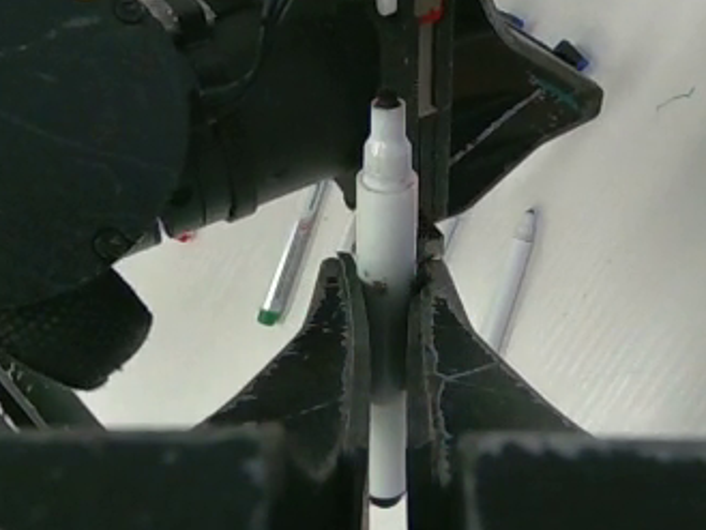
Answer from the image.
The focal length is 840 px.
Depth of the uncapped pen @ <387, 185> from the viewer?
Its depth is about 0.119 m.
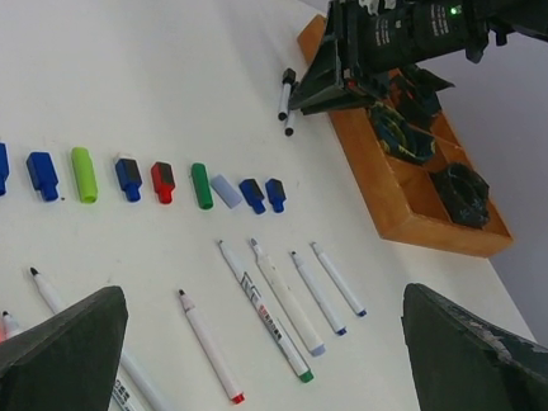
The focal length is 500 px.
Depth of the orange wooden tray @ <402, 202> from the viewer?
Its depth is about 0.556 m.
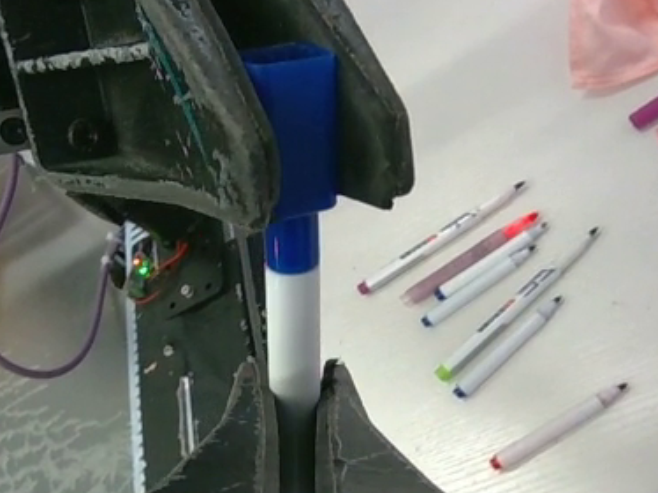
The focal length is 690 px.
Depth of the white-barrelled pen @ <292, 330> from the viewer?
Its depth is about 0.115 m.
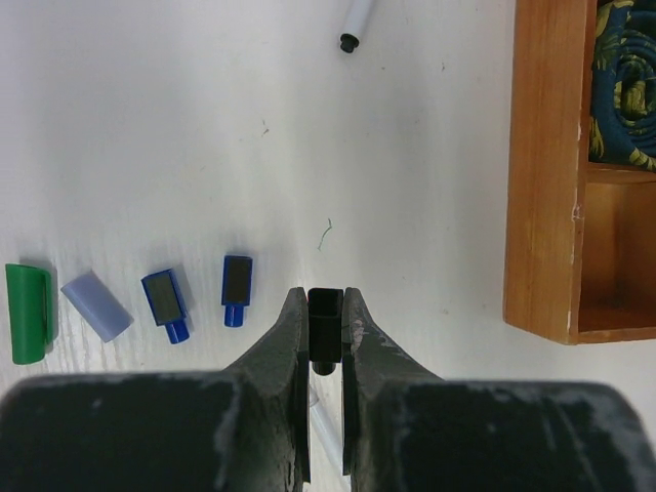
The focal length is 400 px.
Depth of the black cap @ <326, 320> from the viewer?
Its depth is about 0.131 m.
